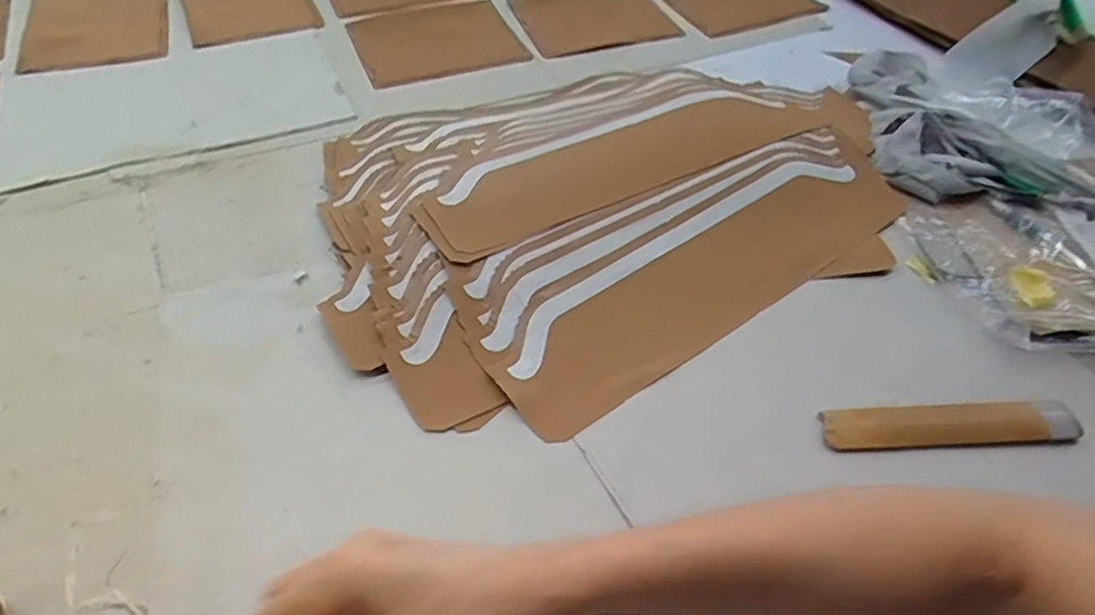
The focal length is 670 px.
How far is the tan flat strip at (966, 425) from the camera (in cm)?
44.9
